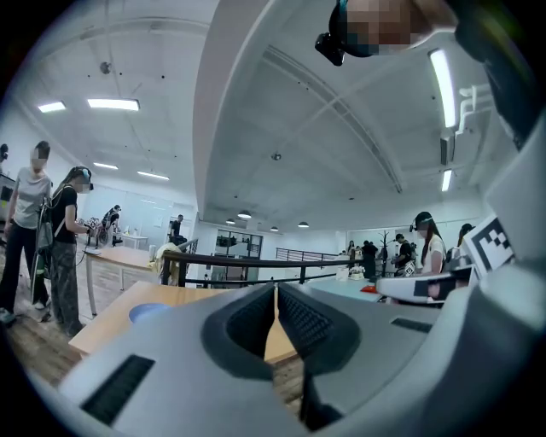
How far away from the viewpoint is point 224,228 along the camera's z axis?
7.130 metres

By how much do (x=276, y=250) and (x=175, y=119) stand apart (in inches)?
288.16

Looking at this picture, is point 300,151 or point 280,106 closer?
point 280,106

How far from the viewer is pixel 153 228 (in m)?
3.676

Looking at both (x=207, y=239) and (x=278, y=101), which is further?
(x=207, y=239)

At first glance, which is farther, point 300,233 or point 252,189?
point 300,233

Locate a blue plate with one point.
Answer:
(146, 311)

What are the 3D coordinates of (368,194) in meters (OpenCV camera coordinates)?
(3.767, -1.027, 4.350)

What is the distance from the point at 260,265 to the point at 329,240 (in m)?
5.729

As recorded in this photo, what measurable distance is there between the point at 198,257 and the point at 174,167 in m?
4.873

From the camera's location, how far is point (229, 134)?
8.367 ft

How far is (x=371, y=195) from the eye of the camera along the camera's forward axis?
168.86 inches

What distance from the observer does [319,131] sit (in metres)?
2.273

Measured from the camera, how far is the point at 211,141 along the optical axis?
3.827 feet

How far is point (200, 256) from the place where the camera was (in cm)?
102.2

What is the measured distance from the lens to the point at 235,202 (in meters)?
5.903

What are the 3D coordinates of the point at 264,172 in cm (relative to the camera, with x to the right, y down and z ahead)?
(-24.7, -150.5, 393.7)

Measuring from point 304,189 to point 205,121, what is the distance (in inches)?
161.92
